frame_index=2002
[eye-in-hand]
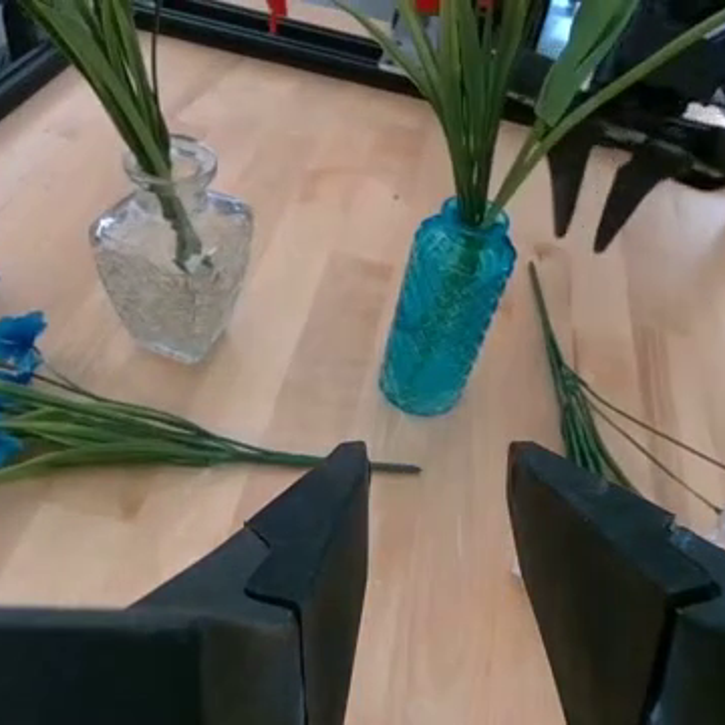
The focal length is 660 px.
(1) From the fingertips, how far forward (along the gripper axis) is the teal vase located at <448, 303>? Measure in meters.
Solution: 0.240 m
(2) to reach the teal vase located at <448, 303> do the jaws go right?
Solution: Yes
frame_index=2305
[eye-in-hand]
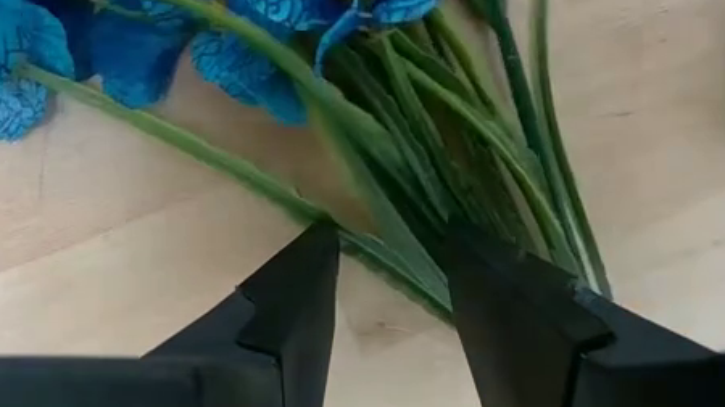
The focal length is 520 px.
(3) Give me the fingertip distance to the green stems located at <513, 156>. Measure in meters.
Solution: 0.033 m
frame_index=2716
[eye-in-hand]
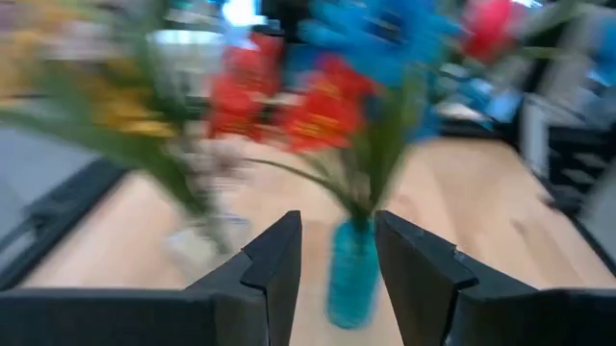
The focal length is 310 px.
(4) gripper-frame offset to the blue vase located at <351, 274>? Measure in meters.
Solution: Right 0.027 m, down 0.124 m, forward 0.137 m
